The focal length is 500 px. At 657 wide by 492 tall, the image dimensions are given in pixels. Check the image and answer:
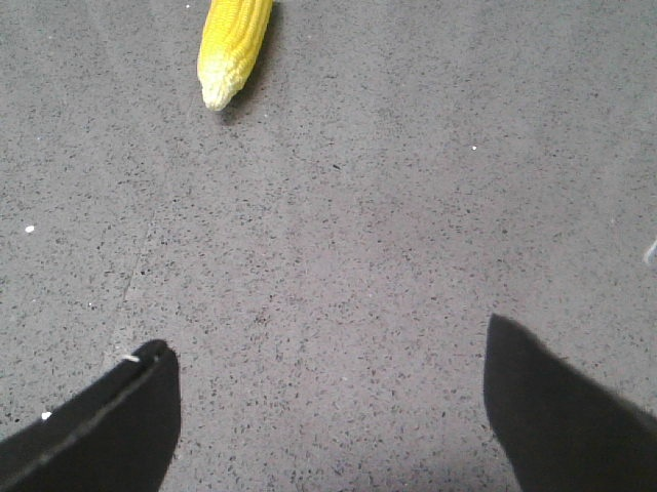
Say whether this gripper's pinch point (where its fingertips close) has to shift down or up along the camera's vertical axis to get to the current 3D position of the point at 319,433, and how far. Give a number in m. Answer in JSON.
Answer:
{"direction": "down", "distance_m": 0.069}

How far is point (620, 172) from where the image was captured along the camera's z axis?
0.365 metres

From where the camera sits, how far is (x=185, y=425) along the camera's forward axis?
261 mm

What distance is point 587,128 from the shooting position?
395 millimetres

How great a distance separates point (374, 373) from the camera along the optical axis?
0.906 ft

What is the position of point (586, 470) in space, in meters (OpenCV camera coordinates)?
(0.037, 0.034, 0.073)

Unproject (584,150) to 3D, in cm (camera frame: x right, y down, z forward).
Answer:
(19.3, -6.3, 38.0)

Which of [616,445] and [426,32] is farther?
[426,32]

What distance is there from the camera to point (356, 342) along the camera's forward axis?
28.7 centimetres

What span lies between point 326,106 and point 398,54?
96mm

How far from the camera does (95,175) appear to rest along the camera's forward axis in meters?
0.369

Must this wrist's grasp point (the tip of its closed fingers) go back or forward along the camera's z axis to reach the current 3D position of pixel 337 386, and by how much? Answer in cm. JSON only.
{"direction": "forward", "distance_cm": 15.5}

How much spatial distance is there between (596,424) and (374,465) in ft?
0.633

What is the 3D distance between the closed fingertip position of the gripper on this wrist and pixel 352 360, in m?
0.169

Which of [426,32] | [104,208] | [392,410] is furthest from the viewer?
[426,32]

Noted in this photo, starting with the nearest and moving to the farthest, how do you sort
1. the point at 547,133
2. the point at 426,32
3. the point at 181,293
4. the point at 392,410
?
the point at 392,410
the point at 181,293
the point at 547,133
the point at 426,32

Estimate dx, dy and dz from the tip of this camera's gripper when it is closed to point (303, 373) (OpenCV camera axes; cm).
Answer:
(-1.5, 4.4, 16.0)

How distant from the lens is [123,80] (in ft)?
1.444

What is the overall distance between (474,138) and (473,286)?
135 millimetres

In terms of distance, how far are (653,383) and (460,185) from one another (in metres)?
0.165

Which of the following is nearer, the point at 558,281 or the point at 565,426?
the point at 565,426

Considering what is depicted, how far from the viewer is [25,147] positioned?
38.7 cm

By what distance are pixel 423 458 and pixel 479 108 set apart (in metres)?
0.279

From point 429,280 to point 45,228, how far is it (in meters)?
0.254

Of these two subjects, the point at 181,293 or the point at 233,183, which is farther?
the point at 233,183

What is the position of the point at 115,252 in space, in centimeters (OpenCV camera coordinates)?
(-13.5, 1.2, 32.7)

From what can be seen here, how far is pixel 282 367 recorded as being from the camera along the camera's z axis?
0.916 ft
